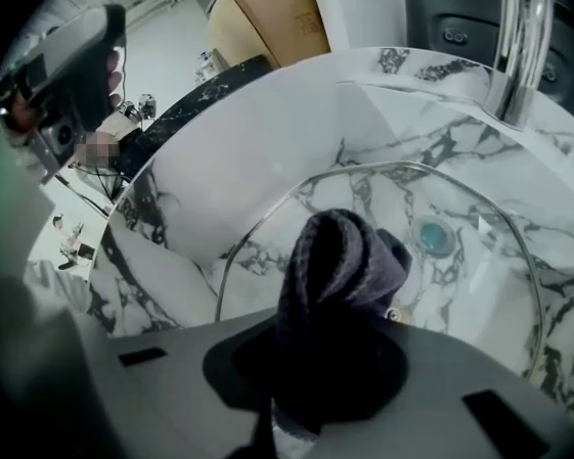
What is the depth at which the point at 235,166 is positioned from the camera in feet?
0.580

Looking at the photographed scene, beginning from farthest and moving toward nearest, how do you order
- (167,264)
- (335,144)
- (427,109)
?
1. (335,144)
2. (167,264)
3. (427,109)

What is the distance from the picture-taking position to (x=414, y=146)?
0.130m

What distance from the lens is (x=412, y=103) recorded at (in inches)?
3.82

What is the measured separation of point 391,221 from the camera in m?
0.173

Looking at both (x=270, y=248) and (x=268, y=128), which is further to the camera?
(x=270, y=248)

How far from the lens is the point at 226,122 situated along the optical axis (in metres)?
0.140

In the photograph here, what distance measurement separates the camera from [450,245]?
0.126 m

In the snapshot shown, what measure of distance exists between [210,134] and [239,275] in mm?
179

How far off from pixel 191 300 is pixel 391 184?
314mm

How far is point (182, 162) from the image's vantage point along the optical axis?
14.1cm

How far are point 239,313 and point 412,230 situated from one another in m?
0.245

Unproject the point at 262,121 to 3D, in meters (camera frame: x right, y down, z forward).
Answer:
(-0.031, -0.123, 0.157)

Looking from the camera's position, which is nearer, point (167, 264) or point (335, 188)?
point (167, 264)

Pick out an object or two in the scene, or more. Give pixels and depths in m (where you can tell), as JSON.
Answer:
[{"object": "chrome faucet", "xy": [523, 42]}, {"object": "folded dark cloth", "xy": [338, 271]}, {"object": "glass pot lid", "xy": [481, 286]}, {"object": "marble basin", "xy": [220, 173], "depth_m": 0.172}]

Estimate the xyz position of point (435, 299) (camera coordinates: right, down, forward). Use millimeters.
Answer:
(154, 75, 111)

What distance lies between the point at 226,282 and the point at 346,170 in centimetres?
26.3

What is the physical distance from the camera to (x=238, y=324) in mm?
75
